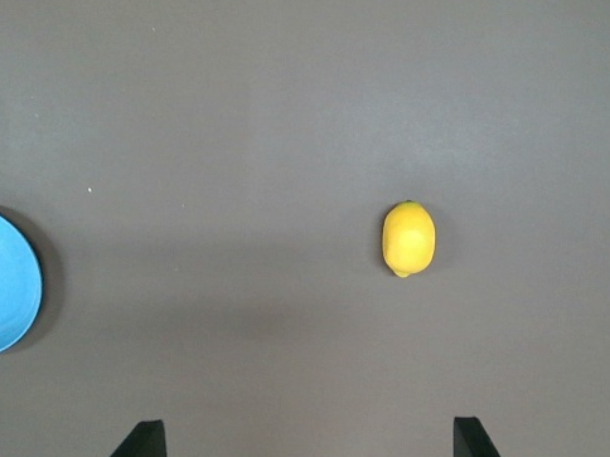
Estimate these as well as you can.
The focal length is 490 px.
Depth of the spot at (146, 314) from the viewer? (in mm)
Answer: 641
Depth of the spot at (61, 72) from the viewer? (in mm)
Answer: 618
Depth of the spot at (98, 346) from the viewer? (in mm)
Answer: 651
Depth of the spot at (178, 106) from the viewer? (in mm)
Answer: 611
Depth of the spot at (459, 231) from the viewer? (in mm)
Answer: 600
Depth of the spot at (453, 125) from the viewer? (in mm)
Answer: 587
